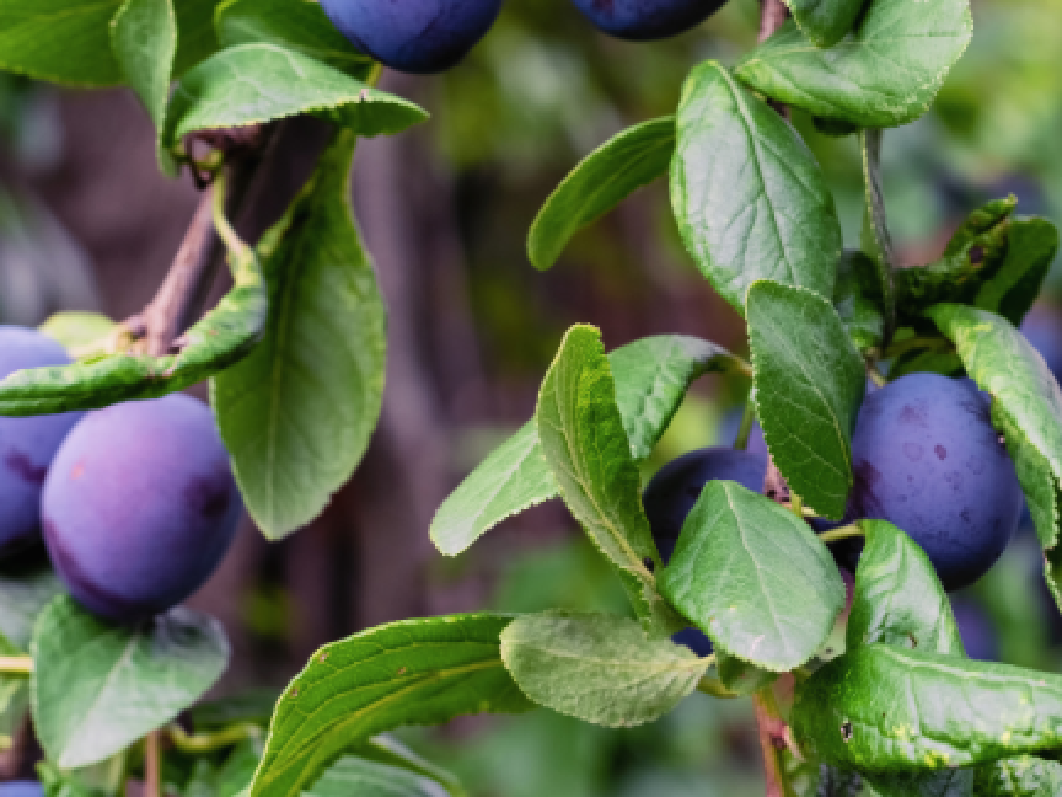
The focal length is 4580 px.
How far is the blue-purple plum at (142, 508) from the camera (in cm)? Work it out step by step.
Edge pixels: (142, 400), (140, 620)
Real size ~ 3.2 cm
Size in pixels = sqrt((142 - 140)**2 + (620 - 400)**2) = 220 px
Distance from the camera = focal length * real size / size in pixels = 4580 * 3.2 / 220 = 66.6 cm
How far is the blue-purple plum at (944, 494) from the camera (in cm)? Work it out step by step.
Edge pixels: (947, 376), (947, 591)
Real size ~ 2.9 cm
Size in pixels = 591 - 376 = 215 px
Distance from the camera = focal length * real size / size in pixels = 4580 * 2.9 / 215 = 61.8 cm
